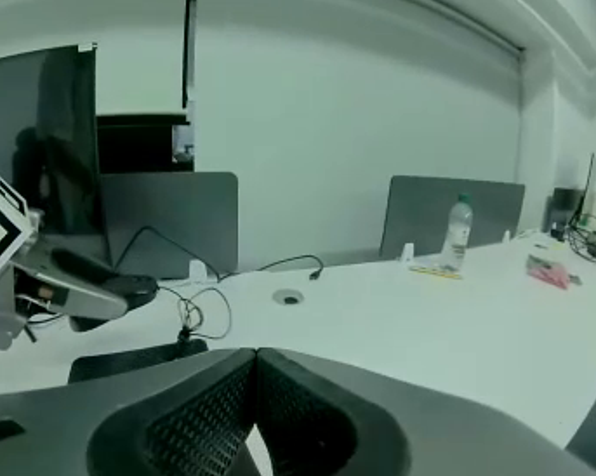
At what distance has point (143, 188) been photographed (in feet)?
1.54

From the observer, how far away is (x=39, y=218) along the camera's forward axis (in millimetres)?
186

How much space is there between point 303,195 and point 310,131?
221 mm

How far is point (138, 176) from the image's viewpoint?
459 mm

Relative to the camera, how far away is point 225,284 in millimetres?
585

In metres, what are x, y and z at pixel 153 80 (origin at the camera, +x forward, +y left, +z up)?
(0.639, 0.422, 0.477)

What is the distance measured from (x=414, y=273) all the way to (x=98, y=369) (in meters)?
0.74

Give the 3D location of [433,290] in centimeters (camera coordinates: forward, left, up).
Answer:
(62.6, -33.5, -13.1)

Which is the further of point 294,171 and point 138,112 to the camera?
point 294,171

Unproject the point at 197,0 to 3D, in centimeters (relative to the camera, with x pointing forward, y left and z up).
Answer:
(60.2, 28.7, 74.3)

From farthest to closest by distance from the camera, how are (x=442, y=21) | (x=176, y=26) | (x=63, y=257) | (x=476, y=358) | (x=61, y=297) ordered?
(x=442, y=21)
(x=176, y=26)
(x=476, y=358)
(x=63, y=257)
(x=61, y=297)

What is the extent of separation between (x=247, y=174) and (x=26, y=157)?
24.33 inches

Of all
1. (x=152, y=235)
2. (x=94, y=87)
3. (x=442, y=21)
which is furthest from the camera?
(x=442, y=21)

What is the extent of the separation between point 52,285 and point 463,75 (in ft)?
5.05

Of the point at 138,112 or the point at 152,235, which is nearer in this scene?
the point at 152,235

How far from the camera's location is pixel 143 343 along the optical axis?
0.37 metres

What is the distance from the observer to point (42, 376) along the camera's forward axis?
24.8 cm

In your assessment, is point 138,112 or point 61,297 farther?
point 138,112

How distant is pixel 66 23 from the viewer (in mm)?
469

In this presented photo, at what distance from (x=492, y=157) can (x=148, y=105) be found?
159.7cm

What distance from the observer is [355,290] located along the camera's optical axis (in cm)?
60.7

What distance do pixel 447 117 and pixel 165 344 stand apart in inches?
51.87

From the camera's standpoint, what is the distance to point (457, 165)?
45.28 inches
